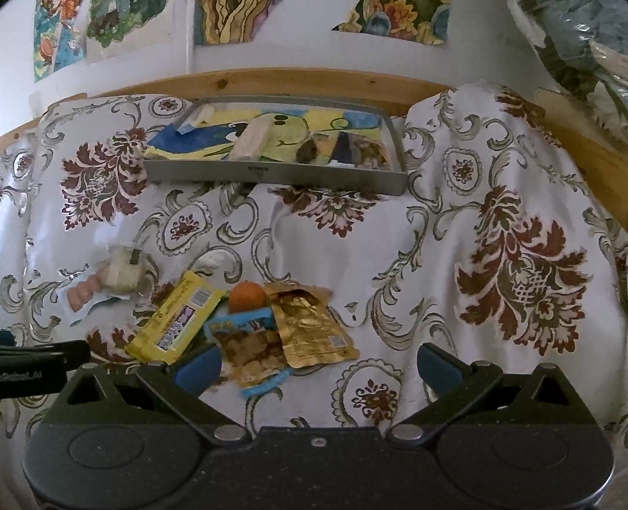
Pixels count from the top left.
<question>How far away does the grey tray at 275,175 sit from the point where this was shot?
A. 36 cm B. 105 cm C. 179 cm D. 62 cm</question>
<answer>A. 36 cm</answer>
<question>the depth at the orange fruit at 246,296?
A. 40 cm B. 28 cm C. 80 cm D. 56 cm</question>
<answer>B. 28 cm</answer>
<question>Depth to the point at 149,228, please.
A. 36 cm B. 176 cm C. 17 cm D. 80 cm</question>
<answer>A. 36 cm</answer>
<question>please estimate depth for the point at 328,328
A. 10 cm B. 16 cm C. 42 cm D. 26 cm</question>
<answer>D. 26 cm</answer>
<question>how far is the yellow bar pack at 174,321 from the blue cookie pack at 251,350 in real life
A. 14 cm B. 8 cm</question>
<answer>B. 8 cm</answer>
<question>How much further from the lens than the gold pouch at 316,329 is the wooden rail at 275,80?
A. 102 cm B. 50 cm C. 25 cm</question>
<answer>C. 25 cm</answer>
<question>Ranking the point at 286,286 and the point at 446,187 by distance from the camera, which comes out farther?
A. the point at 446,187 B. the point at 286,286</question>
<answer>A. the point at 446,187</answer>
